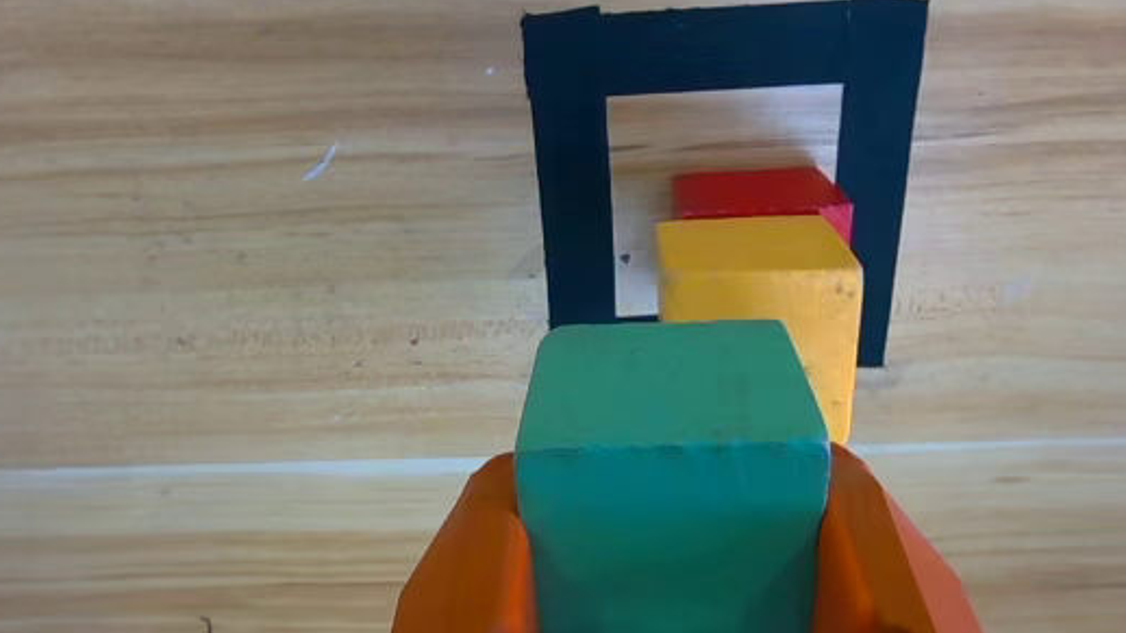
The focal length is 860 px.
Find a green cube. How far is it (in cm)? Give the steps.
Position in the image: (672, 486)
Opposite edges: (518, 502), (827, 496)
Size in pixels = √((827 - 518)² + (502 - 496)²) = 309 px
True size ≈ 4.1 cm
Depth = focal length × true size / size in pixels = 860 × 4.1 / 309 = 11.4 cm
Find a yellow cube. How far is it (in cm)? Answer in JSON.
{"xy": [764, 303], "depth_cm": 16.9}
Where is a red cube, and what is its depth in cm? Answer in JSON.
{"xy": [759, 192], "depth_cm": 21.4}
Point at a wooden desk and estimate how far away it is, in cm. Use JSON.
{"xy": [181, 229], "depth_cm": 24.4}
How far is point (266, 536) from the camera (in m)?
0.298
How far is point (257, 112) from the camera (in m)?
0.228
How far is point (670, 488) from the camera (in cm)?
11.2
